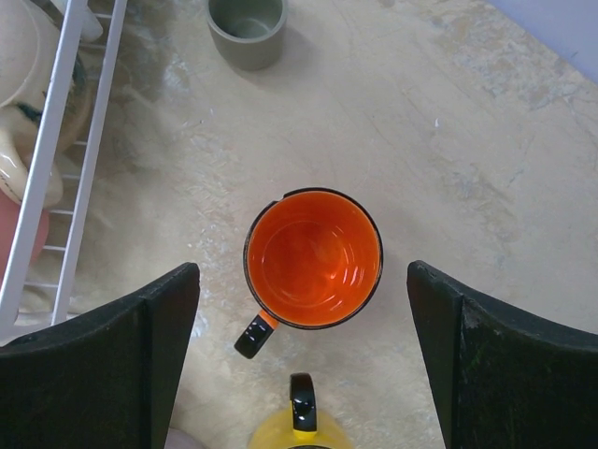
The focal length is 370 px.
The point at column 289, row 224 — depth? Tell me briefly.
Looking through the camera, the point at column 289, row 224 is about 299 millimeters away.
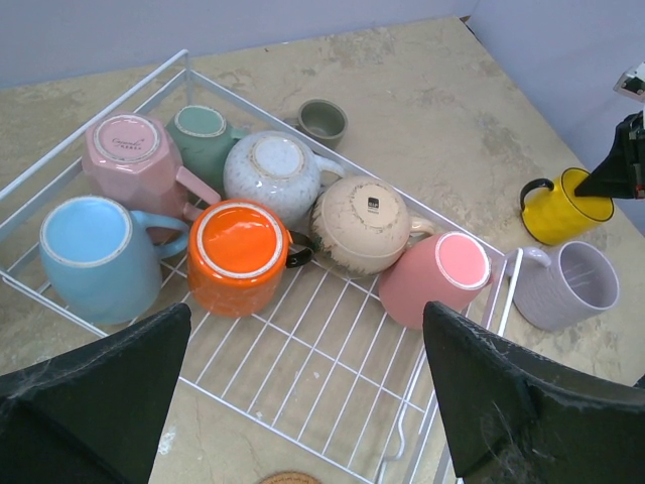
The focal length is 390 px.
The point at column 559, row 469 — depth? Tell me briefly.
Looking through the camera, the point at column 559, row 469 is about 65 millimeters away.
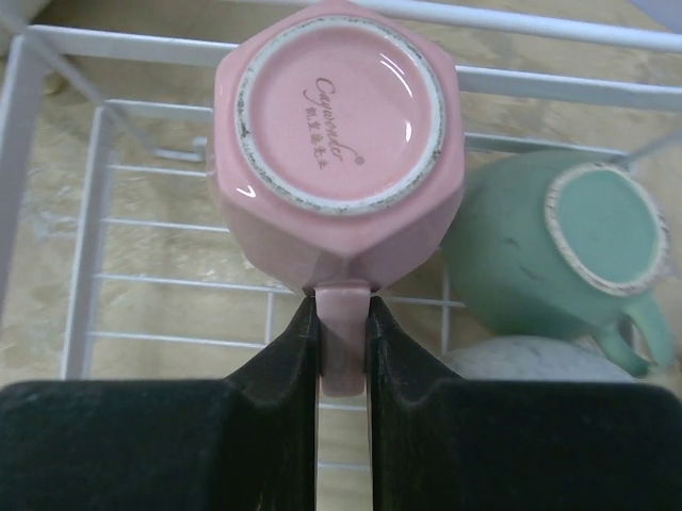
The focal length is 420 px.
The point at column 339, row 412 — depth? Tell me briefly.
Looking through the camera, the point at column 339, row 412 is about 236 millimeters away.
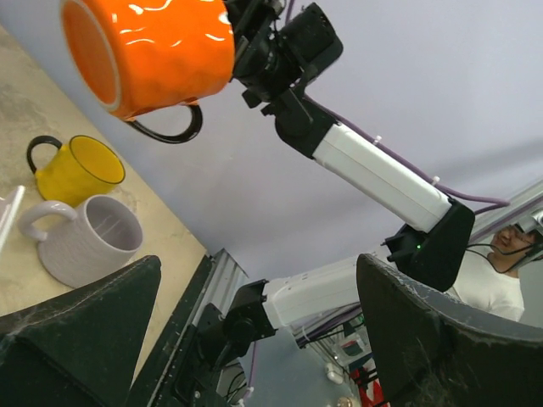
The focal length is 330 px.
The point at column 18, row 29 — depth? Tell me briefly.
Looking through the camera, the point at column 18, row 29 is about 668 millimeters away.
